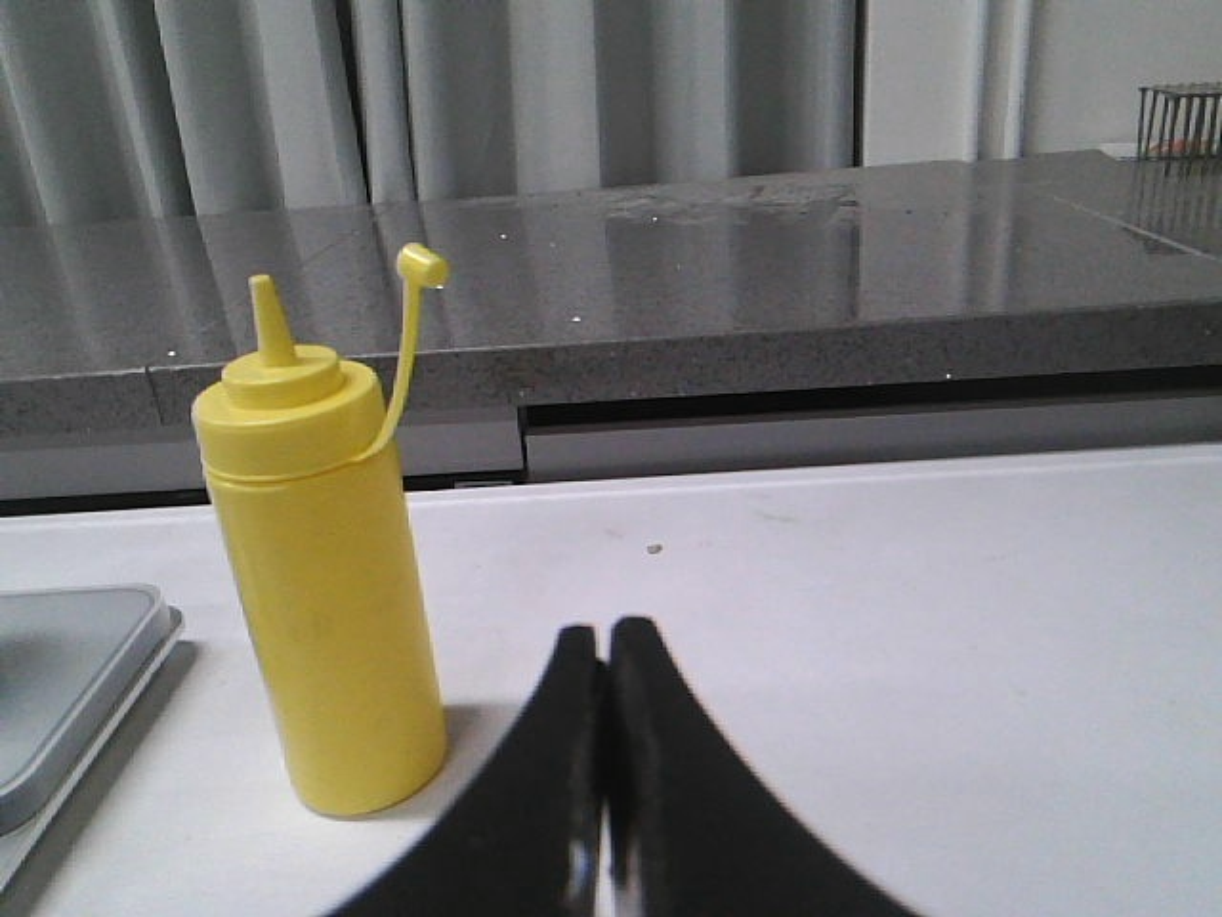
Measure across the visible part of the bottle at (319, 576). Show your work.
True span ≈ 17.7 cm
Opposite edges: (318, 810), (320, 346)
Apparent span = √((320 − 318)² + (810 − 346)²) = 464 px
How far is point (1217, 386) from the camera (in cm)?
59.2
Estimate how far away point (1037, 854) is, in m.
0.321
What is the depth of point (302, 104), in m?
1.117
